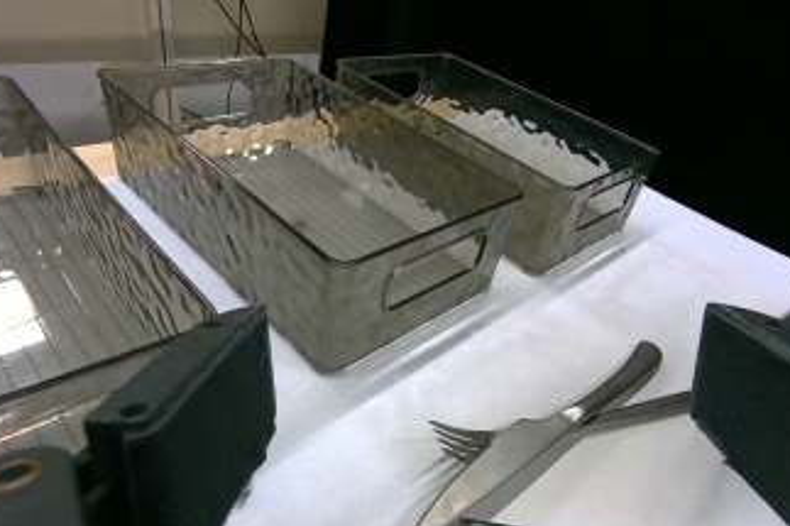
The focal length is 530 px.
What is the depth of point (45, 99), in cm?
119.4
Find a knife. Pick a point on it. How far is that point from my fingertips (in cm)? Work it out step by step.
Where the fingertips would meet: at (491, 324), depth ≈ 11.2 cm
Knife: at (531, 434), depth ≈ 26.4 cm
Ahead = object depth - fingertip depth = 26.4 - 11.2 = 15.2 cm
Right of the fingertips ≈ 3.5 cm
Down from the fingertips ≈ 6.4 cm
Straight-line distance = √(ahead² + right² + down²) = √(15.2² + 3.5² + 6.4²) = 16.9 cm
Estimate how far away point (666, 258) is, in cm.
46.9
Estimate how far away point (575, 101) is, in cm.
96.2
